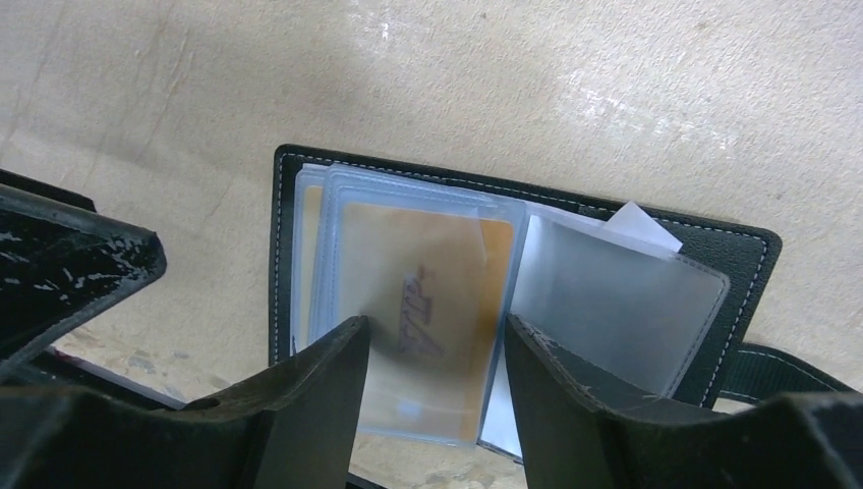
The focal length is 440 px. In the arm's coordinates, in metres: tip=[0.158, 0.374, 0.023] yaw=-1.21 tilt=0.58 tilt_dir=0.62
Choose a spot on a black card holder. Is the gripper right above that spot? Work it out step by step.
Black card holder: at (738, 249)
Spot straight below the gripper: (435, 326)
Offset right in the image ≈ 0.092 m
Offset up in the image ≈ 0.031 m
Image right, in the arm's axes = (cos(yaw), sin(yaw)) = (cos(-1.21), sin(-1.21)) = (0.353, -0.936)
Image up, in the arm's axes = (-sin(yaw), cos(yaw)) = (0.936, 0.353)
Move = offset right * image right + offset up * image up = 0.092 * (0.353, -0.936) + 0.031 * (0.936, 0.353) = (0.061, -0.075) m
Goal = tip + move = (0.158, 0.374) + (0.061, -0.075) = (0.219, 0.299) m
Distance to move = sqrt(0.061^2 + (-0.075)^2) = 0.097 m
Lined up (within 0.02 m)? 0.097 >= 0.02, so no
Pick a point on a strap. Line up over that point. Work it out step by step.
Strap: at (768, 372)
Spot straight below the gripper: (435, 326)
Offset right in the image ≈ 0.112 m
Offset up in the image ≈ -0.014 m
Image right, in the arm's axes = (cos(yaw), sin(yaw)) = (cos(-1.21), sin(-1.21)) = (0.353, -0.936)
Image up, in the arm's axes = (-sin(yaw), cos(yaw)) = (0.936, 0.353)
Move = offset right * image right + offset up * image up = 0.112 * (0.353, -0.936) + (-0.014) * (0.936, 0.353) = (0.026, -0.110) m
Goal = tip + move = (0.158, 0.374) + (0.026, -0.110) = (0.184, 0.264) m
Distance to move = sqrt(0.026^2 + (-0.110)^2) = 0.113 m
Lined up already (within 0.02 m)? 0.113 >= 0.02, so no
